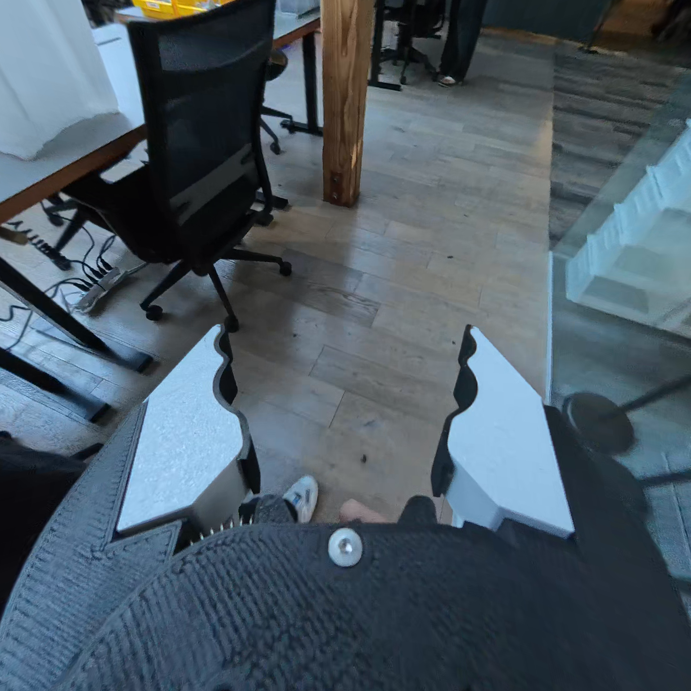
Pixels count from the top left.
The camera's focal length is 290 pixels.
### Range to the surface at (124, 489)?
The camera is 6.2 cm from the surface at (124, 489).

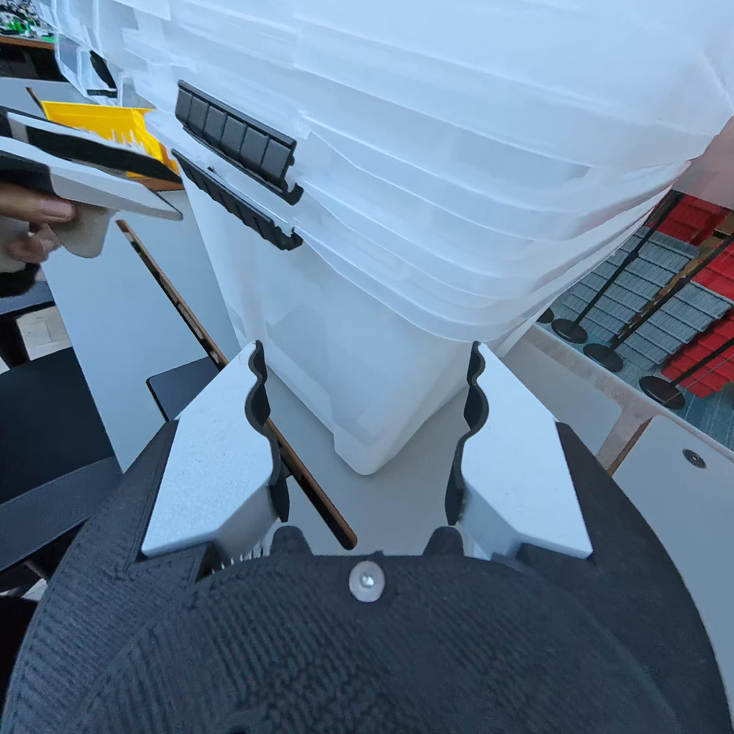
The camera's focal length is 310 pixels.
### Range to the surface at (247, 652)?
The camera is 4.2 cm from the surface at (247, 652).

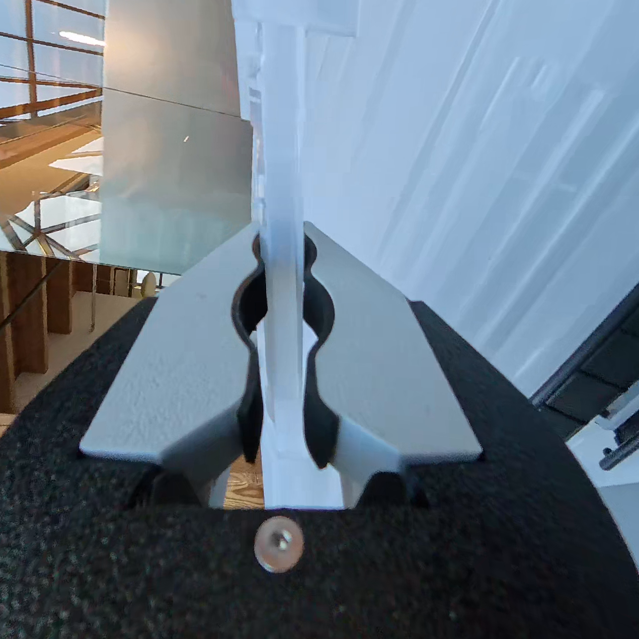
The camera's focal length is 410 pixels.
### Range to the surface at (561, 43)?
The camera is 13.7 cm from the surface at (561, 43).

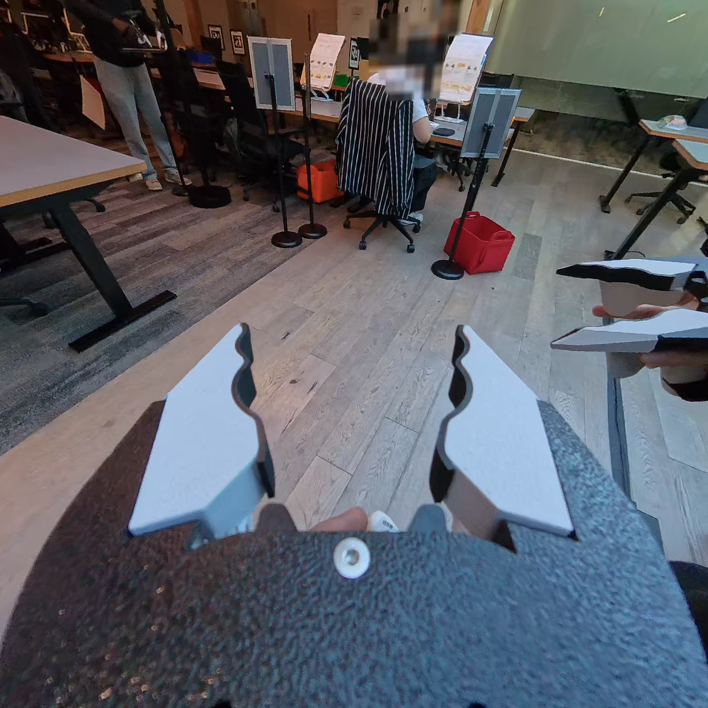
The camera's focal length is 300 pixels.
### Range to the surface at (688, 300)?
The camera is 26.9 cm from the surface at (688, 300).

